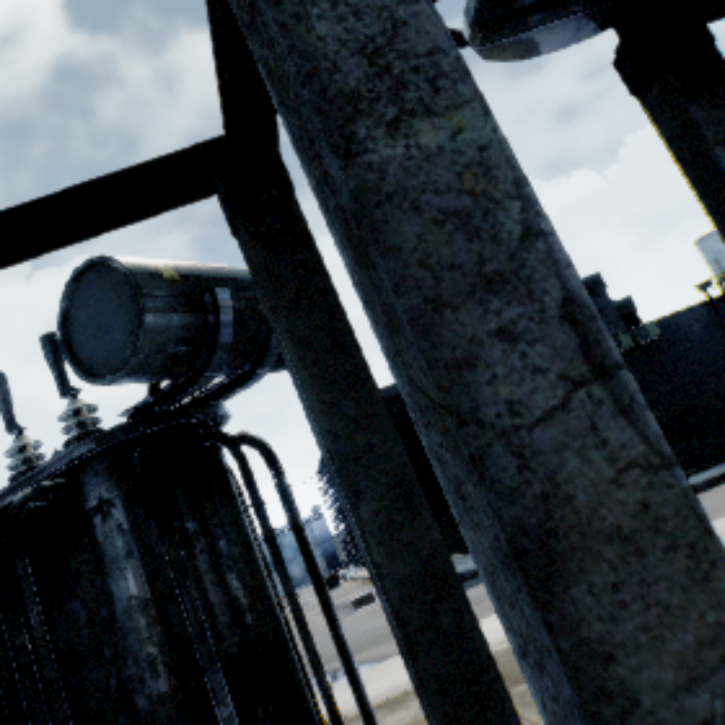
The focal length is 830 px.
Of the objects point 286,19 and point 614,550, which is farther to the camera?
point 286,19

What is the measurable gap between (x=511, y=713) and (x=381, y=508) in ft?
2.88

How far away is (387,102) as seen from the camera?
59.3 inches

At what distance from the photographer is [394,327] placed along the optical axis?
4.99ft

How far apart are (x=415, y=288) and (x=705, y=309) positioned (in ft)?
102

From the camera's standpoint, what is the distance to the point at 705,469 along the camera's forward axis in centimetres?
2574

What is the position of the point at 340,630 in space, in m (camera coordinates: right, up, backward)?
(-0.18, -1.83, -5.94)

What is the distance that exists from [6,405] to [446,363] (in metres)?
5.86

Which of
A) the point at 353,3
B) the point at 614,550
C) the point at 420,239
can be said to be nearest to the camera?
the point at 614,550

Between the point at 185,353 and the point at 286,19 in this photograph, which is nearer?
the point at 286,19

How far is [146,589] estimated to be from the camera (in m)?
5.34

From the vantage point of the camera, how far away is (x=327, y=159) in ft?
5.01

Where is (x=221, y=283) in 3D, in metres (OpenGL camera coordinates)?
(-0.96, 0.55, -5.48)

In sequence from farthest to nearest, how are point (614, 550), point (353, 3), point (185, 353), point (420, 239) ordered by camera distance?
1. point (185, 353)
2. point (353, 3)
3. point (420, 239)
4. point (614, 550)

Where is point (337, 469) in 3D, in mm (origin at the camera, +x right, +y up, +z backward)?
(-114, -428, -3479)

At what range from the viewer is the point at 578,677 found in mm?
1303

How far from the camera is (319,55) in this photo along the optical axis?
1518 mm

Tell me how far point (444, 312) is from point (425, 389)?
0.48 ft

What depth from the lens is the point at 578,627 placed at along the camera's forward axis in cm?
132

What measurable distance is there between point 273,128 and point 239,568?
316 centimetres

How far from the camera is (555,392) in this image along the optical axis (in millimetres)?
1403

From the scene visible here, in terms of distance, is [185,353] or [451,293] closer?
[451,293]

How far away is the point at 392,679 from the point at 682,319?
73.9ft
